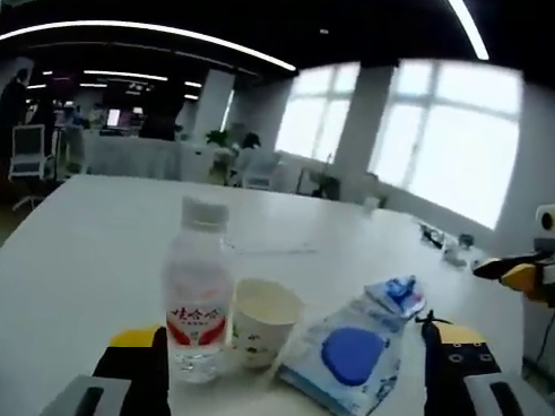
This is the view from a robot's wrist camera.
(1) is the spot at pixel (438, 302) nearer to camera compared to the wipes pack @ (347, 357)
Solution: No.
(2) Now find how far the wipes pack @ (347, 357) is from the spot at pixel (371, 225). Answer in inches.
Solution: Best guess: 34.4 inches.
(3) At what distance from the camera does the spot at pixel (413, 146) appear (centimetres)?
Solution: The camera is 239.8 centimetres from the spot at pixel (413, 146).
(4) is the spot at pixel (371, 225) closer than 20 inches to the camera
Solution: No.
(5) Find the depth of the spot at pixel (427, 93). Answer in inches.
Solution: 86.5 inches.
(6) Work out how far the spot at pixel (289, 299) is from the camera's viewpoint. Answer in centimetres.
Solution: Roughly 23.3 centimetres.
